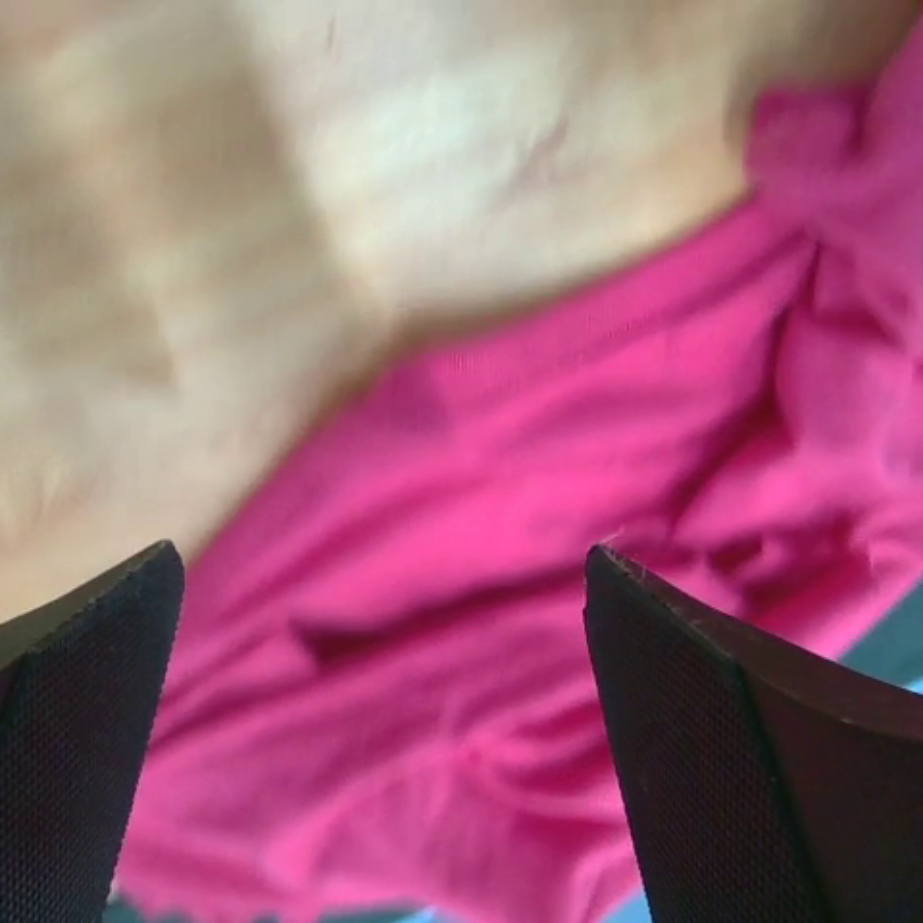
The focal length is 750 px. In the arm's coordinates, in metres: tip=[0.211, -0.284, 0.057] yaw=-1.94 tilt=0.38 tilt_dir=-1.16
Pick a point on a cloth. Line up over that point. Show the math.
Cloth: pixel (750, 412)
Spot straight below the gripper: (327, 439)
Gap right in the picture ≈ 0.125 m
Gap up in the picture ≈ -0.007 m (as if seen from straight overhead; perspective puts the point's pixel above the landing spot)
Picture right, in the arm's axes = (cos(yaw), sin(yaw)) = (cos(-1.94), sin(-1.94)) = (-0.361, -0.933)
Picture up, in the arm's axes = (-sin(yaw), cos(yaw)) = (0.933, -0.361)
Move = gap right * picture right + gap up * picture up = 0.125 * (-0.361, -0.933) + (-0.007) * (0.933, -0.361) = (-0.052, -0.114) m
Goal = tip + move = (0.211, -0.284) + (-0.052, -0.114) = (0.159, -0.398) m
Distance to move = sqrt((-0.052)^2 + (-0.114)^2) = 0.125 m
Lined up before the move (within 0.02 m)? 0.125 >= 0.02, so no
